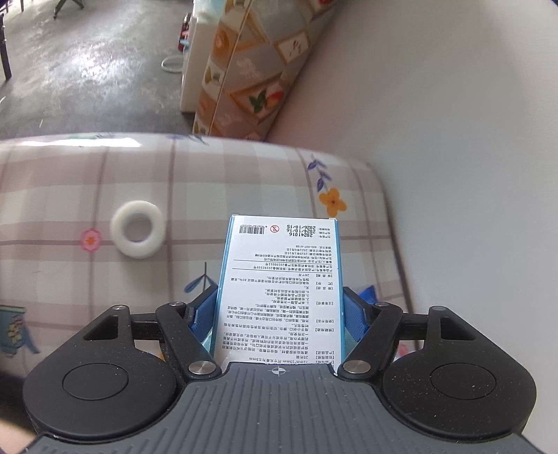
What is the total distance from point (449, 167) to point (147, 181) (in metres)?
0.308

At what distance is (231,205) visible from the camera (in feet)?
0.782

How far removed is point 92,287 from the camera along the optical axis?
169 millimetres

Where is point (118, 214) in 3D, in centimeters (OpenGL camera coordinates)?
(-13.5, 1.3, -18.9)

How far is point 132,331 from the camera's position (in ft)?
0.243

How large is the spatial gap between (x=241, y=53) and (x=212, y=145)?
0.267 metres

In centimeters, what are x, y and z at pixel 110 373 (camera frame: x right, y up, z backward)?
(-4.5, -3.8, -5.0)

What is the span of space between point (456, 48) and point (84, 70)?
1181 millimetres

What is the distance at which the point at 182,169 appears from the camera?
23.1 centimetres

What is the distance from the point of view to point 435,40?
217mm

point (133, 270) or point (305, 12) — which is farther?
point (305, 12)

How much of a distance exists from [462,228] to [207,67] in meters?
0.568

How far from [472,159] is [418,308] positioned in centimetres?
18.5

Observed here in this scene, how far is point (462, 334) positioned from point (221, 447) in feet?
0.265

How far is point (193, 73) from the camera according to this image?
2.043 ft

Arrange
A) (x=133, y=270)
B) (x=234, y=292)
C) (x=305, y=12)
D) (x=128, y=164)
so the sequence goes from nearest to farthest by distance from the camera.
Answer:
(x=234, y=292)
(x=133, y=270)
(x=128, y=164)
(x=305, y=12)

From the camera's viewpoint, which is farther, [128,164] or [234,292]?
[128,164]

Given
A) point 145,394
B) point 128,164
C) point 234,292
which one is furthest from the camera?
point 128,164

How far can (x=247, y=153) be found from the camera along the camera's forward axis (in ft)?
0.871

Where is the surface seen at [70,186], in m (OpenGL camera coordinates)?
(-0.195, 0.041, -0.184)

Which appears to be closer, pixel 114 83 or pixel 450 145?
pixel 450 145

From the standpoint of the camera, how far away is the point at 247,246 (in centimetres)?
13.4

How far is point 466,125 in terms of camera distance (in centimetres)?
21.0
